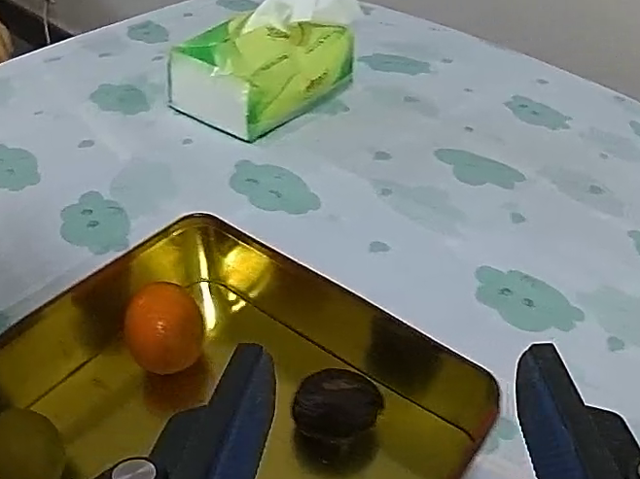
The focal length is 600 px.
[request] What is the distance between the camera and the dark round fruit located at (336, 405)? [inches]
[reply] Its depth is about 9.2 in.
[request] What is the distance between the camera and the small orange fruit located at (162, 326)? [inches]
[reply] Its depth is about 9.6 in.
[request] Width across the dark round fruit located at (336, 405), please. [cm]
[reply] Close to 3.5 cm.
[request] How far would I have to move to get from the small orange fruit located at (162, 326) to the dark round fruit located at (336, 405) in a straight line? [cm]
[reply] 8.3 cm
